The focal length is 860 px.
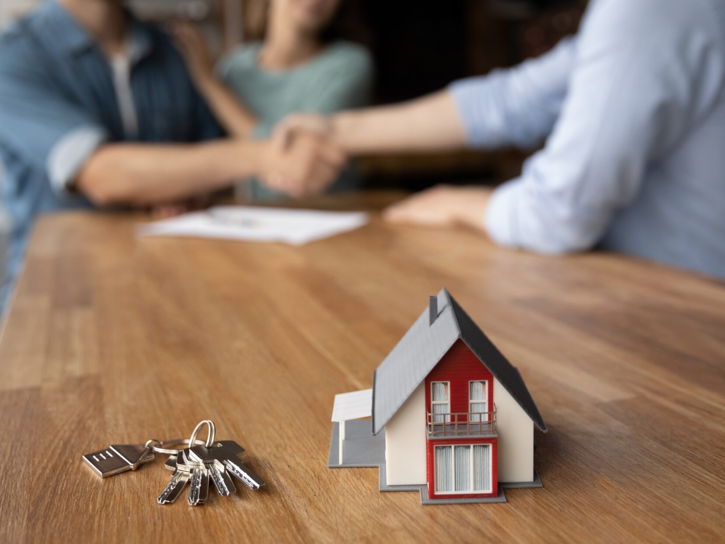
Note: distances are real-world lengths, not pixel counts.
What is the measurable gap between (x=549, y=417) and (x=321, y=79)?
199 cm

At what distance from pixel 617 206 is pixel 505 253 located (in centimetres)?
18

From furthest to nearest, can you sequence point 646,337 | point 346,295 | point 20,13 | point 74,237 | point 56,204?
point 20,13
point 56,204
point 74,237
point 346,295
point 646,337

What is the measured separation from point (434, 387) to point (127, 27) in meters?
1.90

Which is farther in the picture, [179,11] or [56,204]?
[179,11]

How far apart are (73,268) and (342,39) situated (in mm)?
1697

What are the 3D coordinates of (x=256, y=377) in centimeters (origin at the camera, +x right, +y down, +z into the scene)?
(-9, 9, 76)

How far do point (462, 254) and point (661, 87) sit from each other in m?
0.36

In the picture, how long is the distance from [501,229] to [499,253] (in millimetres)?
53

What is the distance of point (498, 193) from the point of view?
138cm

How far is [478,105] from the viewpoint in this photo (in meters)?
1.76

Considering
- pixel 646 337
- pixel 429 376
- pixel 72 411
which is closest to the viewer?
pixel 429 376

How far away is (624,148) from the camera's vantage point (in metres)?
1.16

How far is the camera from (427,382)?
20.4 inches

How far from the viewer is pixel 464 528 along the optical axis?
1.62 feet

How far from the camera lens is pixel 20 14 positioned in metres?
6.40

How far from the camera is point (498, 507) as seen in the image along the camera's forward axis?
0.52 meters

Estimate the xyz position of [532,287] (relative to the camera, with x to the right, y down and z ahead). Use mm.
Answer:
(210, 19, 1071)

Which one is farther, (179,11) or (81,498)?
(179,11)

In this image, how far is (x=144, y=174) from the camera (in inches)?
69.2

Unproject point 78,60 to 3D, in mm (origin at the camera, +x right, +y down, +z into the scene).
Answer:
(-681, -507, 2042)

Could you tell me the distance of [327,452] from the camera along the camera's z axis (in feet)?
1.97

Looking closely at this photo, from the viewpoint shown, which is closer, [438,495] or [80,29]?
[438,495]
